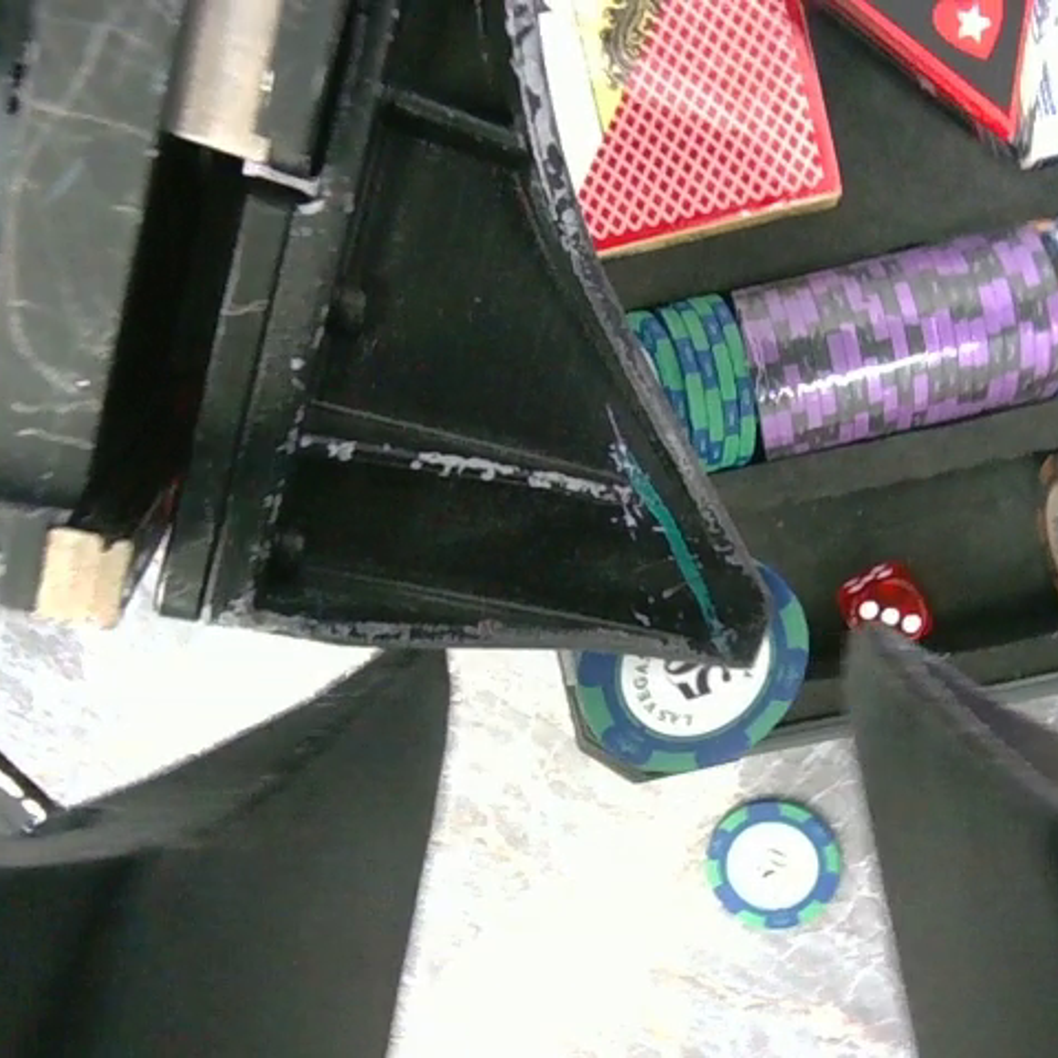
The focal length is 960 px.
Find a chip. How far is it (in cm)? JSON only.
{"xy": [776, 858], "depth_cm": 28.7}
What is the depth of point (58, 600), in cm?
8.6
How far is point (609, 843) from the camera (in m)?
0.295
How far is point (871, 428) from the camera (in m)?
0.212
